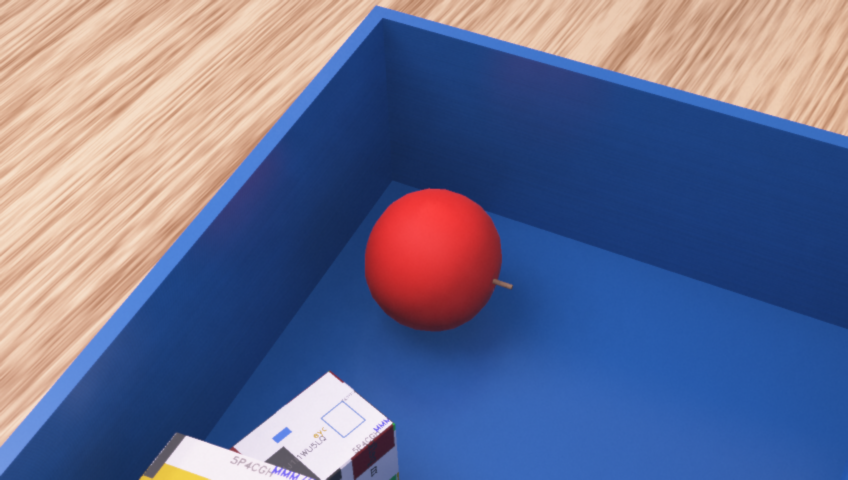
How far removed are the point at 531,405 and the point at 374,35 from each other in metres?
0.205

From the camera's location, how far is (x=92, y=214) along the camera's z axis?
727mm

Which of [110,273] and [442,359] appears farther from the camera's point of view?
[110,273]

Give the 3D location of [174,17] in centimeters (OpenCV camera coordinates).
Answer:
(-17.0, -15.2, 85.5)

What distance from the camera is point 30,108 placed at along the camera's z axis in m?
0.793

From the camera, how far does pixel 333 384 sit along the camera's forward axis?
22.36 inches

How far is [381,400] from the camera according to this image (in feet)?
2.055

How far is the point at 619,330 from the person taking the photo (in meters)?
0.653

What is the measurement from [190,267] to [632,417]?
0.749ft

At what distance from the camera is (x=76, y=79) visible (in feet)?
2.664

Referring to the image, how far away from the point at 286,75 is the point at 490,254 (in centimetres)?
25.1

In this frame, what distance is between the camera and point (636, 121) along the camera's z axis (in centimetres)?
61.9

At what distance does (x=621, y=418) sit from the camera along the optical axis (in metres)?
0.615

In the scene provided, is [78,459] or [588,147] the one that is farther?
[588,147]

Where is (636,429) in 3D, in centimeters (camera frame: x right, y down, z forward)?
(10.3, 9.2, 61.1)

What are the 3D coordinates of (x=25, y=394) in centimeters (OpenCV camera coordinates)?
(-20.3, 7.9, 63.9)

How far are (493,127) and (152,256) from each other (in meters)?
0.204

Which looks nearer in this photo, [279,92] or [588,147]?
[588,147]

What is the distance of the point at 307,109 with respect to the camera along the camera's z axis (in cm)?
60.3

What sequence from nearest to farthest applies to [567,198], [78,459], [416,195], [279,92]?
[78,459] < [416,195] < [567,198] < [279,92]

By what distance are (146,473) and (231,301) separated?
11.4 centimetres

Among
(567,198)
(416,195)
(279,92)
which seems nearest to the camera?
(416,195)
